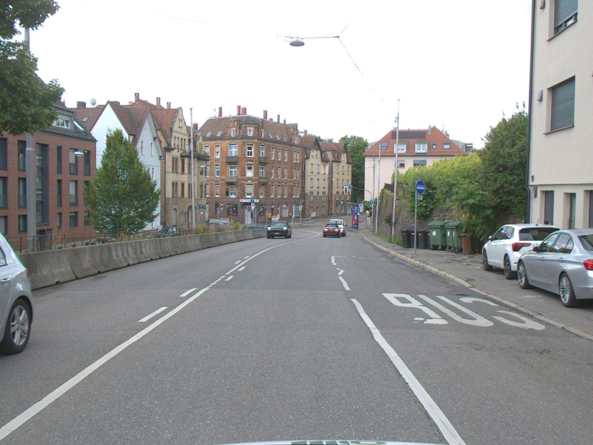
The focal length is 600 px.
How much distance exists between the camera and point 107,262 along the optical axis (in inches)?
754

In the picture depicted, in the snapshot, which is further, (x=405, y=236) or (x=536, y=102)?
(x=405, y=236)

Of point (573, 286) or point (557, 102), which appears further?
point (557, 102)

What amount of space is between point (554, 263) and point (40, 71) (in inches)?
588

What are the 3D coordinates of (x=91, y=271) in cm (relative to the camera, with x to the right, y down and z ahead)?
(-593, 135, 1746)

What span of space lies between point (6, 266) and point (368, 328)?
4.71 metres

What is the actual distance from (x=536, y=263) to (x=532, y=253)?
11.3 inches

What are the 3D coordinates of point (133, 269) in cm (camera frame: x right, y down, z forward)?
(-535, 147, 1974)

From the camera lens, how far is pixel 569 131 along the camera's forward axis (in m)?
17.6

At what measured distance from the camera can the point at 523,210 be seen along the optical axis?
22.4 m

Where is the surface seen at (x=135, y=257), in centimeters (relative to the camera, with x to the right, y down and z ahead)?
(-594, 123, 2226)

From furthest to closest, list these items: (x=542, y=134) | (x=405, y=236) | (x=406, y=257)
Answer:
(x=405, y=236) → (x=406, y=257) → (x=542, y=134)

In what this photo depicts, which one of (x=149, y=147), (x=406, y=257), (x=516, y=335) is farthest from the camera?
(x=149, y=147)

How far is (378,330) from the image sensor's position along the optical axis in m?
8.41

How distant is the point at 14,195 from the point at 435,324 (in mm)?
44007

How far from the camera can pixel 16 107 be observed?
50.0 feet

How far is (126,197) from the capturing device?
3521cm

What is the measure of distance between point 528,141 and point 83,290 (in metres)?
16.1

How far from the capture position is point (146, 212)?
36761 millimetres

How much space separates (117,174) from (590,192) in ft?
90.7

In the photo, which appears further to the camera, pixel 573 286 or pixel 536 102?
pixel 536 102

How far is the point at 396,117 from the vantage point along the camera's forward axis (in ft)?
142

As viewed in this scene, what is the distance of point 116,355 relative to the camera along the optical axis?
21.5ft
